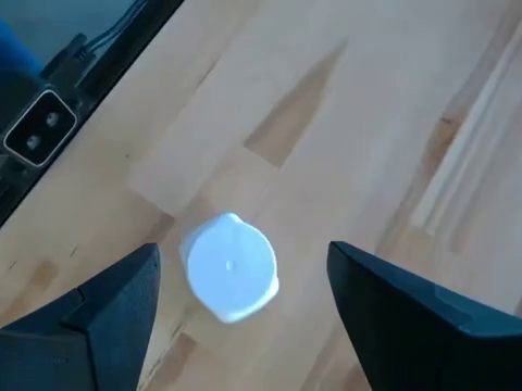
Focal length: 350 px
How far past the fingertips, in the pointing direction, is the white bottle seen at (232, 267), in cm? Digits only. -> 3.6
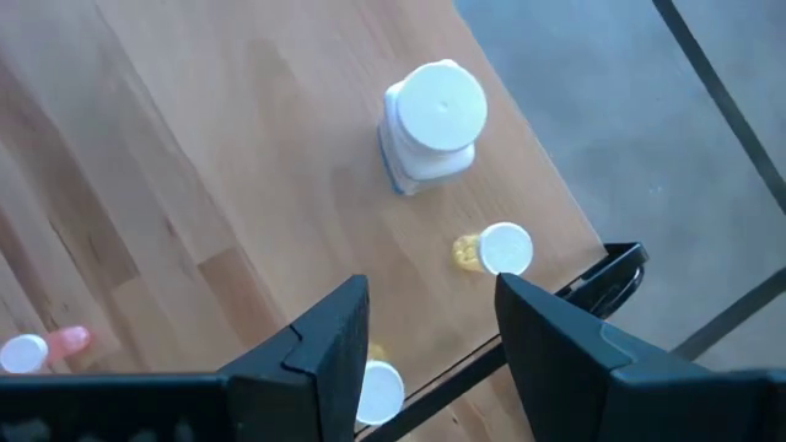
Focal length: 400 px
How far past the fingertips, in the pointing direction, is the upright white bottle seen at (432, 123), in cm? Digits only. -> 7.6
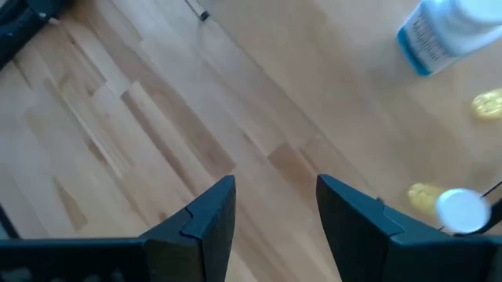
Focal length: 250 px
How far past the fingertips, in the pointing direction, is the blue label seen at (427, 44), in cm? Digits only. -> 10.1
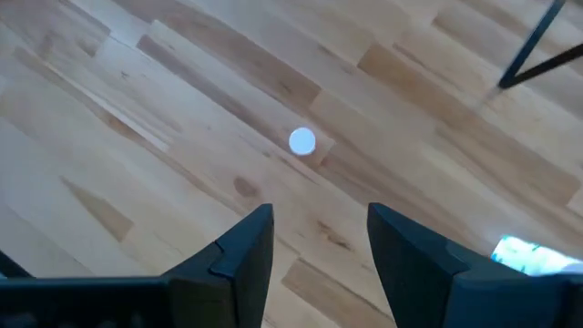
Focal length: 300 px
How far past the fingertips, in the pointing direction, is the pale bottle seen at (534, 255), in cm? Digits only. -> 13.7
